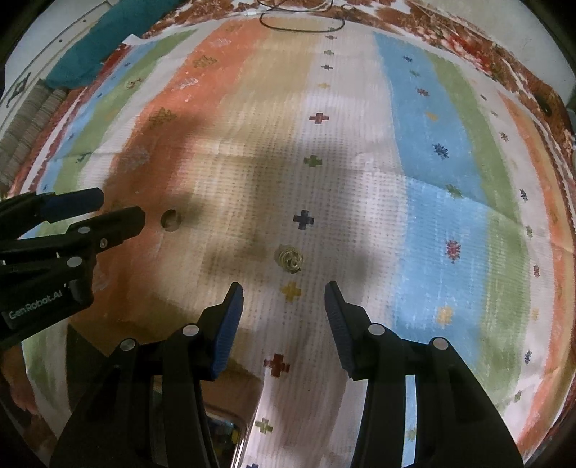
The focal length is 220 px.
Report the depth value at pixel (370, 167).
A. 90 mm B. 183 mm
B

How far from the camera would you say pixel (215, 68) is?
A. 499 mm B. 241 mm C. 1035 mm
B

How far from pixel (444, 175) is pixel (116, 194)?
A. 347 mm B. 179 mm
A

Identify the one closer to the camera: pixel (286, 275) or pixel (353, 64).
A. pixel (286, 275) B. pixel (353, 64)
A

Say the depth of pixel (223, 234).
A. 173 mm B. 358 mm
A

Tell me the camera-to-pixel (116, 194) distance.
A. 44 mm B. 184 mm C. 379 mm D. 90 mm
B

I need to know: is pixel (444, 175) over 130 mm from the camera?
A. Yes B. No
A

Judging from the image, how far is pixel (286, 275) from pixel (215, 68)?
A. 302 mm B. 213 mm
A

